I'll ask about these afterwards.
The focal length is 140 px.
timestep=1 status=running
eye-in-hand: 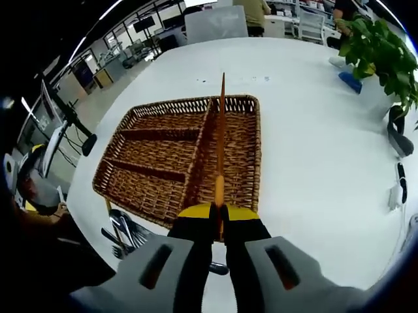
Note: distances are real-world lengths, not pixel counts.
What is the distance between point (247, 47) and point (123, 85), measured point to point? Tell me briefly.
~3.767 metres

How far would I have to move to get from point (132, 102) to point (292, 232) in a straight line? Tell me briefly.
About 0.632 metres apart.

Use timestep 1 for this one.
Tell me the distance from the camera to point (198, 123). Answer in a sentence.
That's 0.300 metres.

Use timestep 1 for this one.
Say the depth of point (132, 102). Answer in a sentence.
The camera is 0.466 metres from point (132, 102).

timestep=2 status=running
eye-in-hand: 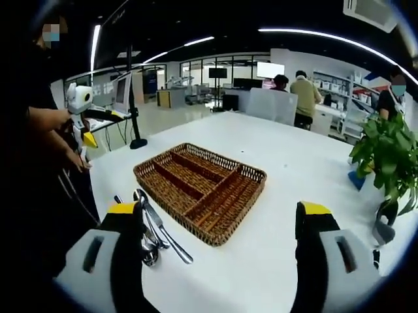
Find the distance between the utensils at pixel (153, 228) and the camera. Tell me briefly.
0.259 metres from the camera.

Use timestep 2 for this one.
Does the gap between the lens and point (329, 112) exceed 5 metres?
no

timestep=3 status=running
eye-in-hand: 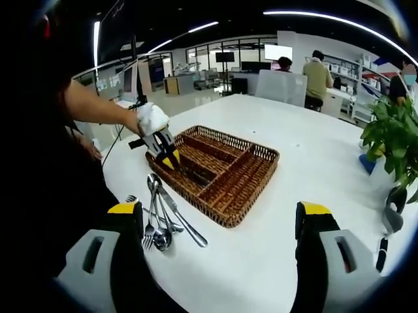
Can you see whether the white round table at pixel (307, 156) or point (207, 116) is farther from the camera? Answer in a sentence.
My answer is point (207, 116).

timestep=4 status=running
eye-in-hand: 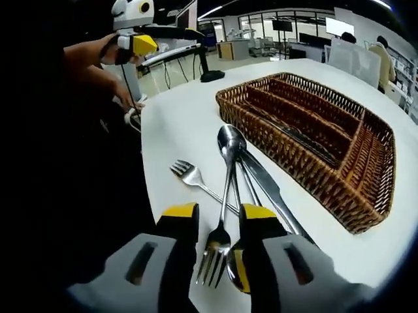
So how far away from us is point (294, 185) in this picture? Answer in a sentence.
The depth is 0.154 metres.

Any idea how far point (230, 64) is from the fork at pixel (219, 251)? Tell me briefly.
Estimated: 4.390 metres.

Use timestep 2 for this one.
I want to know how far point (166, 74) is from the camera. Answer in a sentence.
It's 5.584 metres away.

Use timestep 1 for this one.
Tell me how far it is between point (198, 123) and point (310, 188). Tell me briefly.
Somewhere around 0.257 metres.

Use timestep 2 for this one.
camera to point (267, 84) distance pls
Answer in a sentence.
It's about 2.838 metres away.

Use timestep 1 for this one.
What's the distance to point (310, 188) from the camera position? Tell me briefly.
Maybe 0.182 metres.

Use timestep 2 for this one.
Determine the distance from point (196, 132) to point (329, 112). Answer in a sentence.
My estimate is 2.657 metres.

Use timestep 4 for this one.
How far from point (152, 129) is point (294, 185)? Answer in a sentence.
That's roughly 0.315 metres.

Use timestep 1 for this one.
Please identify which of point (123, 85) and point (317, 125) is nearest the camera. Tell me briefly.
Going with point (317, 125).

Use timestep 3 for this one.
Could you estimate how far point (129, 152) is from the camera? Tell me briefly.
0.514 metres.

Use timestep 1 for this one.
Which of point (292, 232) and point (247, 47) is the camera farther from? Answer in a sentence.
That's point (247, 47).

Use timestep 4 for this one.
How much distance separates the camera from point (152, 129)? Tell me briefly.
Roughly 0.313 metres from the viewpoint.

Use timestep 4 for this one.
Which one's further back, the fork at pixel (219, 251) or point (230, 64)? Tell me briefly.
Probably point (230, 64).

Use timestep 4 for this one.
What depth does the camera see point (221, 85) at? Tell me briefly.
Close to 0.435 metres.

